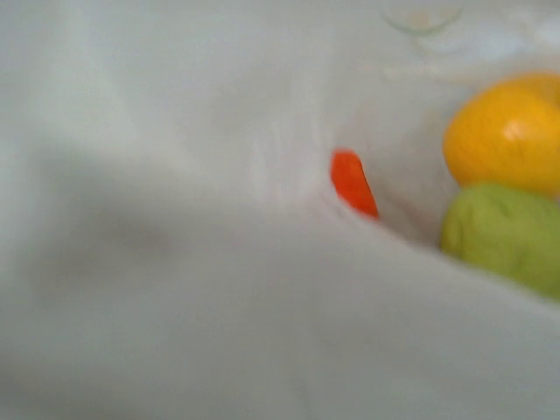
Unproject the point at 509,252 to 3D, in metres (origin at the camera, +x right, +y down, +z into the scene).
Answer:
(0.098, 0.018, 0.147)

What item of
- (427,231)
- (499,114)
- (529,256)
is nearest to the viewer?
(529,256)

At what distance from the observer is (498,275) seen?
15.0 cm

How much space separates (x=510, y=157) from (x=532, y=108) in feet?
0.085

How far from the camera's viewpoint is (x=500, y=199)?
0.522ft

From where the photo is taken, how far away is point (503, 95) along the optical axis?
0.186 metres

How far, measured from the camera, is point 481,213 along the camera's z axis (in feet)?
0.519

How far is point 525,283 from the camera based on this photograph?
0.146 meters

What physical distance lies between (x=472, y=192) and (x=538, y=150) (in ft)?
0.130

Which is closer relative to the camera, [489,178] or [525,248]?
[525,248]

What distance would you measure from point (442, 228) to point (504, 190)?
3.4 cm

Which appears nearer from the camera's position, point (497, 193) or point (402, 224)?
point (497, 193)

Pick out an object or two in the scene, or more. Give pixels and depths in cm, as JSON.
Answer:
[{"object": "green pear", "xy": [503, 235], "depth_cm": 14.9}]

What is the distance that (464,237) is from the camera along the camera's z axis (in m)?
0.162

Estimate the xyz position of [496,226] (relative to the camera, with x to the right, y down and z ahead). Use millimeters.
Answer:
(96, 7, 152)

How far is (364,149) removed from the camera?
279 millimetres

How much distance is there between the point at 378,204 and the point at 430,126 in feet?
0.280

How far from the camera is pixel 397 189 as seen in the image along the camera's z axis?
254 millimetres
